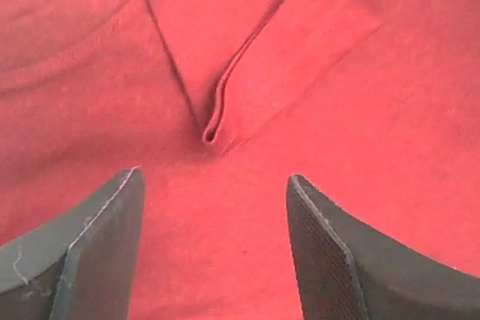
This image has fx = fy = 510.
Question: Which lateral direction should the end effector move to get clear of the maroon t-shirt @ 378,3?
Answer: Left.

Question: Does forward motion of 6 centimetres put the gripper's fingertips on the far side of the point level with the maroon t-shirt @ 378,3? Answer yes or no.
Answer: No.

